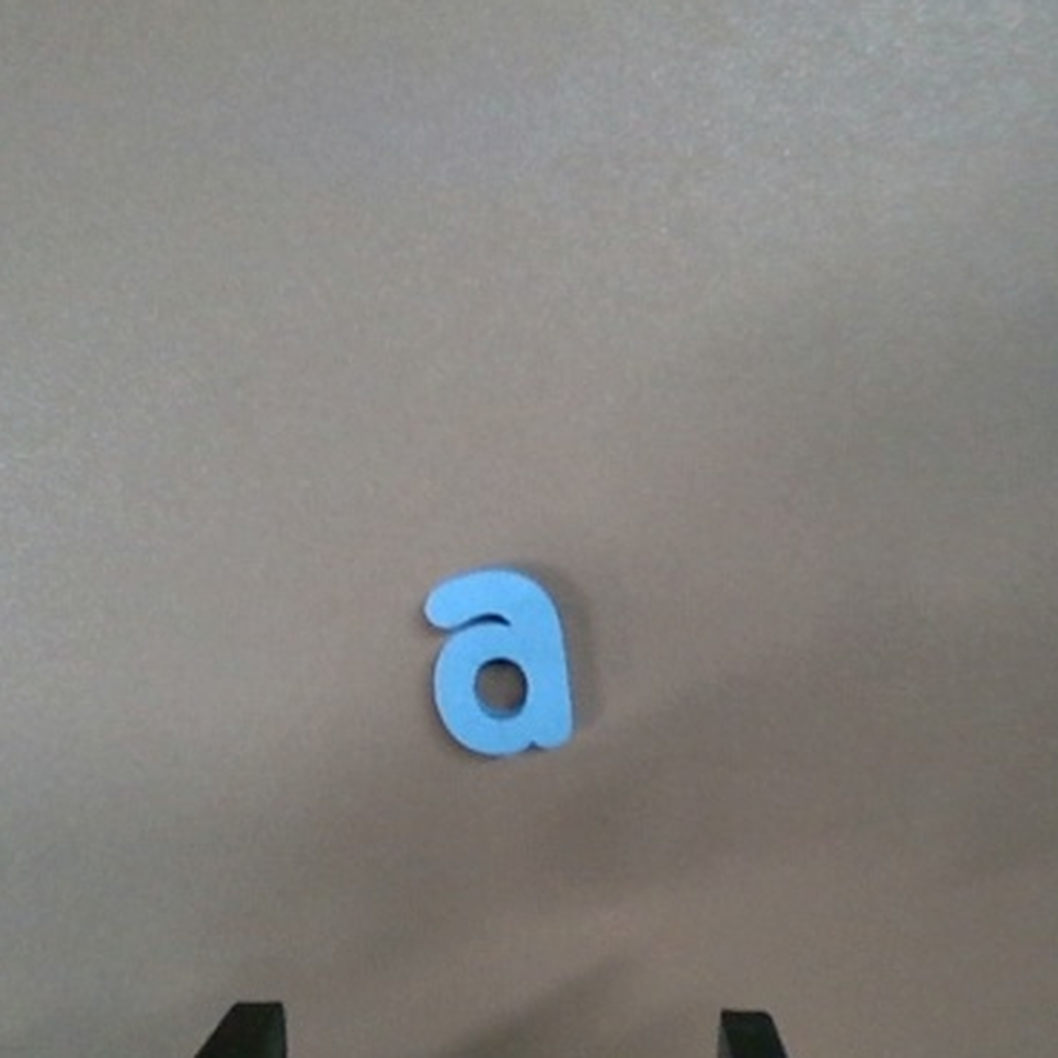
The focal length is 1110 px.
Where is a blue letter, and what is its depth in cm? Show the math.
Location: (507, 619)
Edge pixels: (490, 569), (508, 754)
Size in pixels = sqrt((508 - 490)^2 + (754 - 569)^2) = 186 px
Real size ≈ 3.4 cm
Depth = focal length * real size / size in pixels = 1110 * 3.4 / 186 = 20.3 cm
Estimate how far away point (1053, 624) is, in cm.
21.0
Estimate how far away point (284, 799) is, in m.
0.209
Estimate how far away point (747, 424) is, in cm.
20.0
